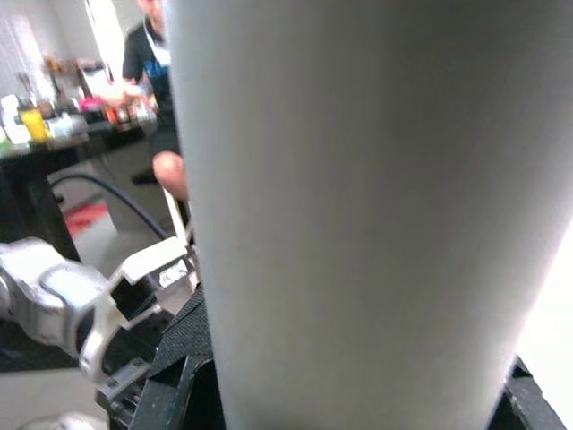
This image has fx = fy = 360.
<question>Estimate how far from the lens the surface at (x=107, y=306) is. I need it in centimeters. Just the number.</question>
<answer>24</answer>
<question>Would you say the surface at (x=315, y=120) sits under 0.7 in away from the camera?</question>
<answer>Nope.</answer>
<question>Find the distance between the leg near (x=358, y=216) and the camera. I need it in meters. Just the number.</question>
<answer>0.04</answer>
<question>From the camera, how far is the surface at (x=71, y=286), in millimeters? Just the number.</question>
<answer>268</answer>
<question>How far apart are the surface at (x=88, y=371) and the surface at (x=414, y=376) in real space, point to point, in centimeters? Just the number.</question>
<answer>26</answer>
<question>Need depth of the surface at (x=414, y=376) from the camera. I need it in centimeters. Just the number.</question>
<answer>6</answer>
